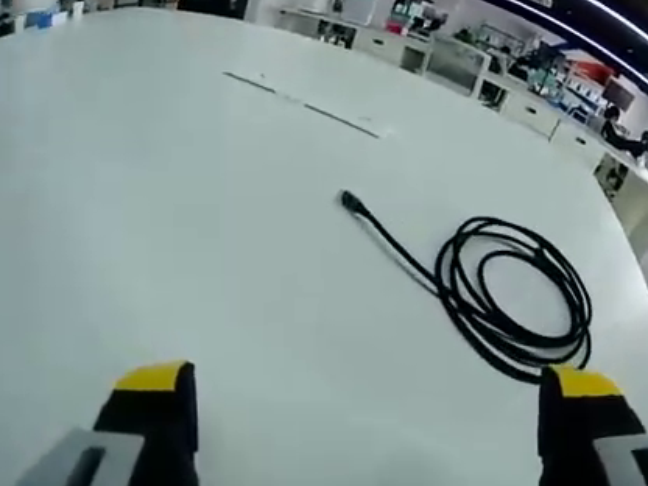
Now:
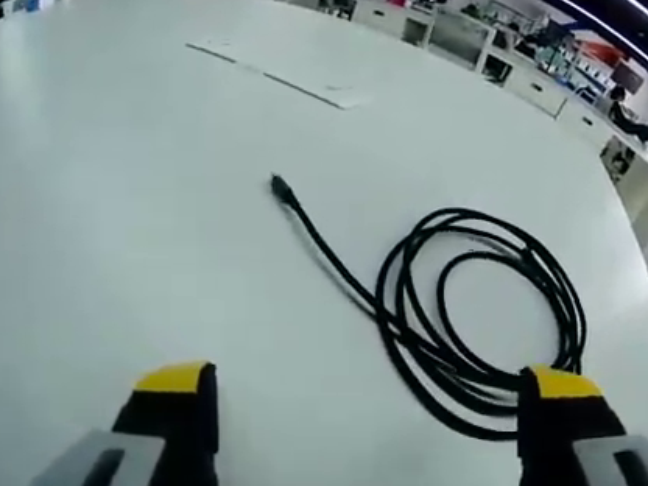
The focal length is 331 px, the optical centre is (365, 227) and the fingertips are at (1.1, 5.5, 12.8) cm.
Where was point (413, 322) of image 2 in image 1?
[466, 296]
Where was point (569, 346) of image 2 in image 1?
[579, 321]
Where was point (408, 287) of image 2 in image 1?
[460, 271]
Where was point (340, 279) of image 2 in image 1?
[408, 267]
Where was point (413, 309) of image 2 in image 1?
[465, 287]
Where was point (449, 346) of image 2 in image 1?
[496, 313]
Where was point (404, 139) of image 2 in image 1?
[429, 162]
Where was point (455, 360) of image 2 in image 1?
[502, 324]
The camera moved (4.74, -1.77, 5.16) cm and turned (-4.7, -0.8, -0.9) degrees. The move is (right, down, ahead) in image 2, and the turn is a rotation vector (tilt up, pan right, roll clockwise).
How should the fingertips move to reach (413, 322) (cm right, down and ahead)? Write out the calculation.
Same point in image 1: (466, 296)
Lens distortion: small
Corrected for the turn = (466, 296) rotated by (4.7, 0.8, 0.9) degrees = (469, 270)
Shift in x = 469 - 413 = 56 px
Pixels from centre = 469 - 365 = 104 px
Depth = (focal length × move right - pixels from centre × move ahead) / shift = (331 × 4.74 - 104 × 5.16) / 56 = (1568.94 - 536.64) / 56 = 1032.3 / 56 = 18.4 cm
Right of the camera ≈ 2.8 cm
Down from the camera ≈ 5.5 cm
Offset = (right, down, depth) - fingertips = (2.8, 5.5, 18.4) - (1.1, 5.5, 12.8) = (1.7, 0.0, 5.6) cm
Between the fingers? no
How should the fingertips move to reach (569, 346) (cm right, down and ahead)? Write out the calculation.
Same point in image 1: (579, 321)
Lens distortion: large, but it has little effect on this depth
Corrected for the turn = (579, 321) rotated by (4.7, 0.8, 0.9) degrees = (580, 296)
Shift in y = 296 - 346 = -50 px
Pixels from centre = 296 - 227 = 69 px
Depth = (focal length × move down - pixels from centre × move ahead) / shift = (331 × (-1.77) - 69 × 5.16) / (-50) = (-585.87 - 356.04) / (-50) = -941.91 / (-50) = 18.8 cm
Right of the camera ≈ 14.3 cm
Down from the camera ≈ 8.4 cm
Offset = (right, down, depth) - fingertips = (14.3, 8.4, 18.8) - (1.1, 5.5, 12.8) = (13.2, 2.9, 6.0) cm
Between the fingers? no
